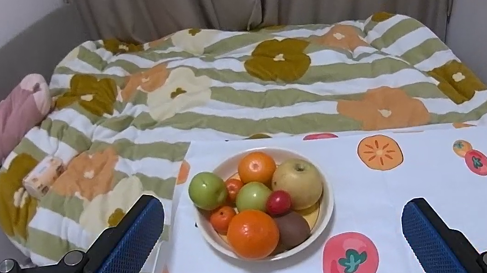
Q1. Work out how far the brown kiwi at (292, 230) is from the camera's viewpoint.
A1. roughly 0.332 m

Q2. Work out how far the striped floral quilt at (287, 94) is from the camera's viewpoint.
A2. roughly 0.935 m

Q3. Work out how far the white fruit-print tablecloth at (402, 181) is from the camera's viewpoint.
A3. roughly 0.422 m

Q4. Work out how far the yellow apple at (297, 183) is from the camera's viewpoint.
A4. roughly 0.366 m

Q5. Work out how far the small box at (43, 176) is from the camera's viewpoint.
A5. roughly 0.605 m

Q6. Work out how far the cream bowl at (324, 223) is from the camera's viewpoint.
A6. roughly 0.344 m

